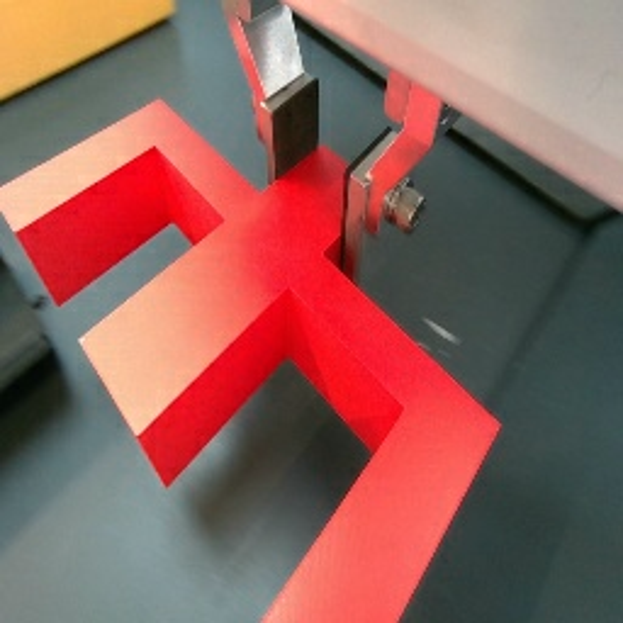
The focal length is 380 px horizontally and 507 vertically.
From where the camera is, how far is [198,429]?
120 mm

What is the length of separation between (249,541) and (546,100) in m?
0.153

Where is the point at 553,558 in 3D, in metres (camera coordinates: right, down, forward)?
(0.083, 0.062, 0.125)

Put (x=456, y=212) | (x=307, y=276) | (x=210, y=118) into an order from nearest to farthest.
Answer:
(x=307, y=276)
(x=456, y=212)
(x=210, y=118)

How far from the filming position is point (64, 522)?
0.521ft

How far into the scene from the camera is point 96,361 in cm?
10.8

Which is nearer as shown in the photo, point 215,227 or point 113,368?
point 113,368

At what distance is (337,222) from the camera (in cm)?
13.8

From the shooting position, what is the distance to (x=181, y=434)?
0.114 meters

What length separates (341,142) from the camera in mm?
279

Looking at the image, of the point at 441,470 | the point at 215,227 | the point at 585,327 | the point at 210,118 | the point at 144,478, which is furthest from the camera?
the point at 210,118

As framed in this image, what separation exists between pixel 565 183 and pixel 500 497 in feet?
0.609

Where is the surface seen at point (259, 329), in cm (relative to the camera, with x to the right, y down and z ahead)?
(-1.5, 0.4, 12.2)

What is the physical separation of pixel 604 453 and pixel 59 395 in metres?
0.235

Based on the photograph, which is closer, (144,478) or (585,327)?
(144,478)

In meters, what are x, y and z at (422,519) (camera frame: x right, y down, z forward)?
(0.028, 0.038, 0.091)

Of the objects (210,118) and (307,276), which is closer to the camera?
(307,276)

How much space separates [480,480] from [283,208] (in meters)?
0.118

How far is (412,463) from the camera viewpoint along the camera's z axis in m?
0.098

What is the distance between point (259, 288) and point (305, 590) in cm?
6.7

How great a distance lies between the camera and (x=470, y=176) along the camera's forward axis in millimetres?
270

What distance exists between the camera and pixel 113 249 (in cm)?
16.3

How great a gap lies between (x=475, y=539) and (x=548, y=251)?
16.4cm
